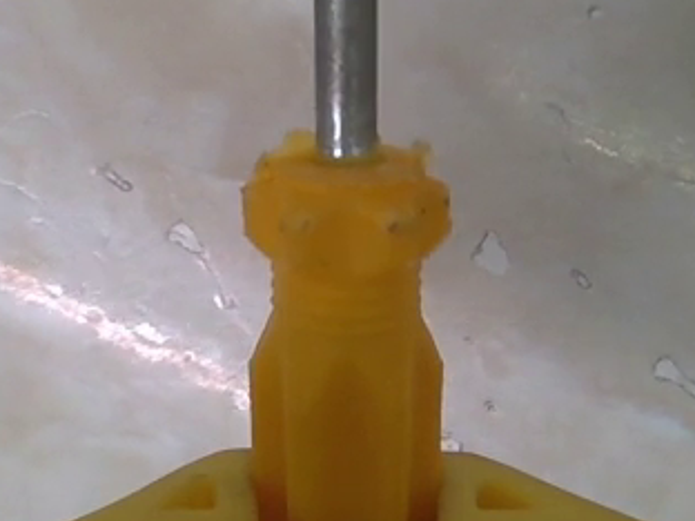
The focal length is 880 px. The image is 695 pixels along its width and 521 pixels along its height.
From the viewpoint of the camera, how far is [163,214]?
0.16m

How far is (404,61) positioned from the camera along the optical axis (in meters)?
0.15

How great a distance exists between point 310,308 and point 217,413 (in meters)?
0.10

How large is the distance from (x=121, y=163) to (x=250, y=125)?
25 mm

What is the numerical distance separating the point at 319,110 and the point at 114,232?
9.3 centimetres

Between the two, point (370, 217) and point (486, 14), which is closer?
point (370, 217)

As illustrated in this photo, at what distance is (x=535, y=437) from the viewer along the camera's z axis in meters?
0.17

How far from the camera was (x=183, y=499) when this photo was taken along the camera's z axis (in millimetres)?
83

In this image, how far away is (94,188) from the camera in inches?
6.25

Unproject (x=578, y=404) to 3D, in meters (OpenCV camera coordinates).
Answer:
(0.042, 0.026, 0.164)

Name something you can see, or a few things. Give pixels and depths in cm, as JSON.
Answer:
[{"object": "screwdriver", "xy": [346, 297], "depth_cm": 7.2}]

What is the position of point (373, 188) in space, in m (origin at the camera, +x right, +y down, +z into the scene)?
(0.002, -0.006, 0.071)

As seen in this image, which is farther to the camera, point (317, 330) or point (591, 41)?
point (591, 41)

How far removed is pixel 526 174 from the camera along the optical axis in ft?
0.50

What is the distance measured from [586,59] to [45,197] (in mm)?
100

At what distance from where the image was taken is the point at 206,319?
0.16 metres

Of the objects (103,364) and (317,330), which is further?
(103,364)

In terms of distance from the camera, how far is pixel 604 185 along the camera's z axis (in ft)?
0.50
